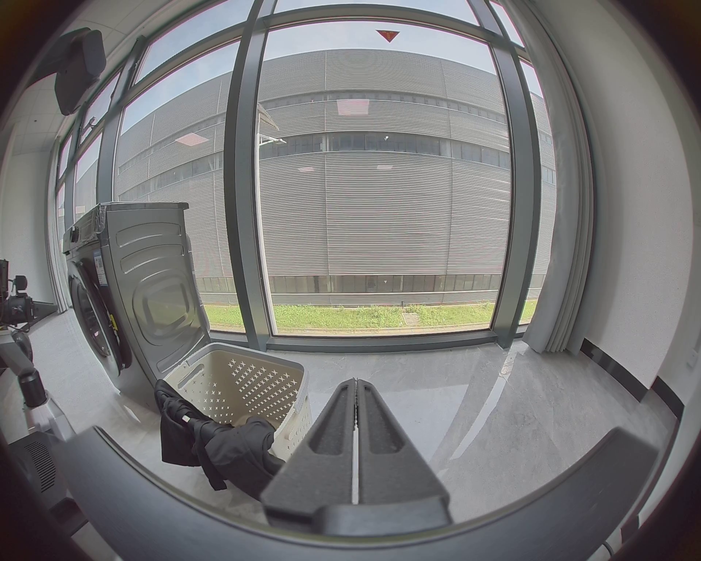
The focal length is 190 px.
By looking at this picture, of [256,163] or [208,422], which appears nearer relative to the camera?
[208,422]

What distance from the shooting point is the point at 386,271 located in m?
0.977

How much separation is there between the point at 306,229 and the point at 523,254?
1.167 metres

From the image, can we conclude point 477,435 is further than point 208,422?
Yes

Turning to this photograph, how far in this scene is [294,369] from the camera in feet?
1.536

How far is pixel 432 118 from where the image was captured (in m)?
0.722

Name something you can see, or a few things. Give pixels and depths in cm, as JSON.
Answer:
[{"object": "basket", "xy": [241, 380], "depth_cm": 54.2}]

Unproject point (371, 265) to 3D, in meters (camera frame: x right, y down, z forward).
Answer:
(0.107, -0.078, 0.968)

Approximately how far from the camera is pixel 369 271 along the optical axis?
978mm

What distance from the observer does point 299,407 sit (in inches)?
13.66

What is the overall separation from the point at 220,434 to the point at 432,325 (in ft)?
3.649

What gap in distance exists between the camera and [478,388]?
2.299ft

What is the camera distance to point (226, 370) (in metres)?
0.531

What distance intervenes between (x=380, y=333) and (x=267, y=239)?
83.0 centimetres

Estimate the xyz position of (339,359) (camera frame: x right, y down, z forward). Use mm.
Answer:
(-61, 426, 975)

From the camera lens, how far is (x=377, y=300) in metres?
1.029

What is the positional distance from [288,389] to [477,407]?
0.747 m

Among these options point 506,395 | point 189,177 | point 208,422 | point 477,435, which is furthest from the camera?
point 189,177
